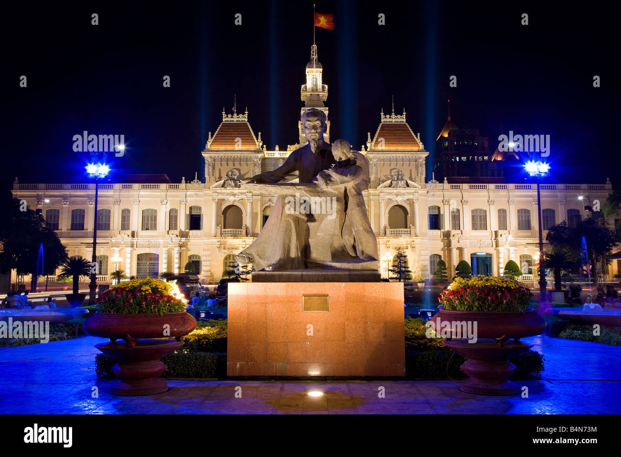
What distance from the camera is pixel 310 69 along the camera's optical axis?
5175 cm

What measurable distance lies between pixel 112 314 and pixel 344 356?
278 centimetres

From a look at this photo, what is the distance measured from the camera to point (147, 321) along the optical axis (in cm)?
525

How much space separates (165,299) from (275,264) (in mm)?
1502

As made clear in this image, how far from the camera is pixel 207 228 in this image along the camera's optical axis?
45.2m

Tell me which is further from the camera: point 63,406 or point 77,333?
point 77,333

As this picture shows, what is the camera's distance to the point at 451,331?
532 centimetres

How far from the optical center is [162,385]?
541 cm

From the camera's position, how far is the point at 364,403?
475 cm

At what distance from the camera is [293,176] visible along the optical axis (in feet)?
23.3

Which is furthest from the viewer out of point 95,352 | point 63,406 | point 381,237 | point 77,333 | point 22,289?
point 381,237

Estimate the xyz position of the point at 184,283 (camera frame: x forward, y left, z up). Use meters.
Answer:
(32.75, 8.83, -3.82)

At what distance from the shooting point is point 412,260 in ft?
144

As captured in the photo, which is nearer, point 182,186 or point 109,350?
point 109,350

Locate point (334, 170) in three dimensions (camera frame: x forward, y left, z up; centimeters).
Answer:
(655, -33, 81)

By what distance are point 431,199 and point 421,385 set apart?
1663 inches

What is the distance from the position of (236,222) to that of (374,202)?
13939 millimetres

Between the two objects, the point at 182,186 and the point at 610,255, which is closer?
the point at 610,255

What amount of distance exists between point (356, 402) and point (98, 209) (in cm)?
4702

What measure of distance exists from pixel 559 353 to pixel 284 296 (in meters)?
5.93

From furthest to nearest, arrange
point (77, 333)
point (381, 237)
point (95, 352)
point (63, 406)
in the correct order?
point (381, 237) → point (77, 333) → point (95, 352) → point (63, 406)

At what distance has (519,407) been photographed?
4.68 metres
